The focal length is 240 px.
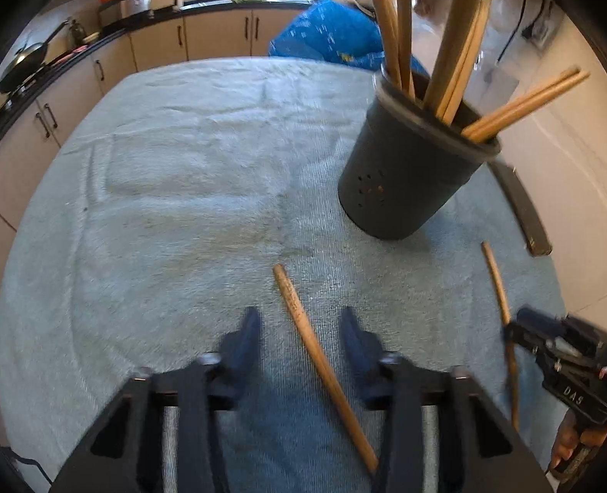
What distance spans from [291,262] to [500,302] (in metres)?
0.194

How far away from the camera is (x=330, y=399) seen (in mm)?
112

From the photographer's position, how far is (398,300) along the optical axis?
146mm

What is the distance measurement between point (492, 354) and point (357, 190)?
0.175m

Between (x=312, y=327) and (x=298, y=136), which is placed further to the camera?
(x=298, y=136)

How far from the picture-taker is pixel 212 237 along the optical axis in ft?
0.479

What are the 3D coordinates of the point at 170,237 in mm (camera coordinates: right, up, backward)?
(-89, 6, -141)

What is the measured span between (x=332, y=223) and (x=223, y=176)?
91 mm

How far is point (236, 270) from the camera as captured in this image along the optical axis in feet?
0.454

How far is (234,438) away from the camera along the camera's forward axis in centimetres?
9.3

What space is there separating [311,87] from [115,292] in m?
0.314

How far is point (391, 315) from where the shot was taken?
14.0 cm

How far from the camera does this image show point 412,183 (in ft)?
0.389

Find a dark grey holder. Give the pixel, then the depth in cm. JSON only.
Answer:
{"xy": [402, 180], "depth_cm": 12.1}

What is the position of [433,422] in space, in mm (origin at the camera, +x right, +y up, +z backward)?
(88, -118, -107)

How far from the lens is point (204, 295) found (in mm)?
128

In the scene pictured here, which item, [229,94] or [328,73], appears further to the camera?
[328,73]

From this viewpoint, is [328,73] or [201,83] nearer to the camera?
[201,83]
